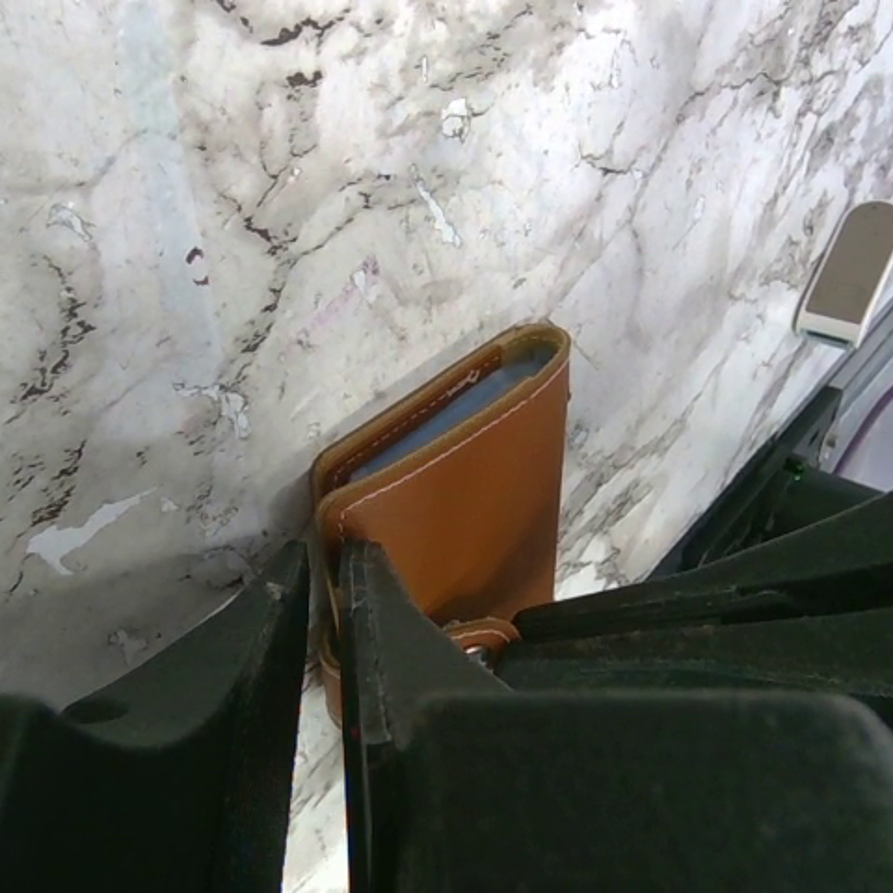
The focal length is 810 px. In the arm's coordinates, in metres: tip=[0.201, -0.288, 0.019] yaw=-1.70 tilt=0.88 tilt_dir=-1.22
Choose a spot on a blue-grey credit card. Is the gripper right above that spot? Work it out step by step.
Blue-grey credit card: pixel (460, 402)
Spot straight below the gripper: (289, 536)
Offset right in the image ~ 0.042 m
Offset up in the image ~ 0.016 m
Image right, in the arm's axes = (cos(yaw), sin(yaw)) = (cos(-1.70), sin(-1.70)) = (-0.129, -0.992)
Image up, in the arm's axes = (-sin(yaw), cos(yaw)) = (0.992, -0.129)
Move = offset right * image right + offset up * image up = 0.042 * (-0.129, -0.992) + 0.016 * (0.992, -0.129) = (0.010, -0.044) m
New position = tip + move = (0.201, -0.288) + (0.010, -0.044) = (0.211, -0.332) m
Length of the move = sqrt(0.010**2 + (-0.044)**2) = 0.045 m
Lined up (within 0.02 m)? 0.045 >= 0.02, so no
